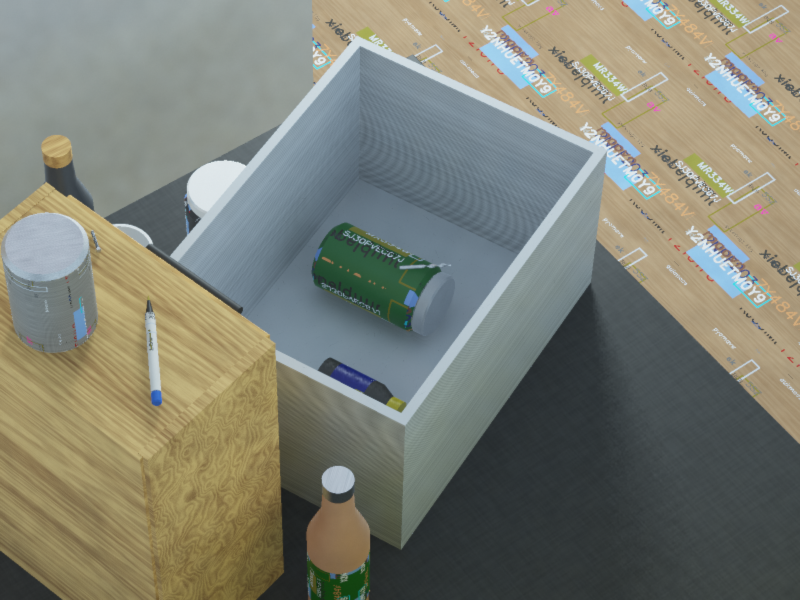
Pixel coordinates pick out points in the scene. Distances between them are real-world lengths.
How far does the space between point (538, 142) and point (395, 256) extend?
197mm

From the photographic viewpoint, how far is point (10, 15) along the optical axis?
9.184 ft

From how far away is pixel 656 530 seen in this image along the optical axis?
8.329 ft

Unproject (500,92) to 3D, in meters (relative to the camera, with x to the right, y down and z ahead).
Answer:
(0.158, -0.326, 3.947)

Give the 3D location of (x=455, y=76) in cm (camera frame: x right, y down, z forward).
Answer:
(8.8, -35.3, 396.6)

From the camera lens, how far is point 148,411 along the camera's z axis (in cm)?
214.9

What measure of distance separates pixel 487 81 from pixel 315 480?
155.6 cm

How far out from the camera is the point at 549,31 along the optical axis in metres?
4.029

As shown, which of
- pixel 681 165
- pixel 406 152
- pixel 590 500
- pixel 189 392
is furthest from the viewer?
pixel 681 165

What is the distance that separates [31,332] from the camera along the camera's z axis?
7.094ft

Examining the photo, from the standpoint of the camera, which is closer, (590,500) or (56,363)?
(56,363)

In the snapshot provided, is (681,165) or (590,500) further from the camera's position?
(681,165)

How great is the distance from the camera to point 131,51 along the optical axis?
2.973m

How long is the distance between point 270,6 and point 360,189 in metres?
0.384

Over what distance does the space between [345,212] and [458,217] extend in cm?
12.7

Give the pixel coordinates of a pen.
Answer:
(153, 355)

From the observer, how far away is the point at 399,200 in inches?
109.92

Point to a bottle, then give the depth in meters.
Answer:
(338, 542), 2.337 meters

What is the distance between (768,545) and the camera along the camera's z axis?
253.0 cm
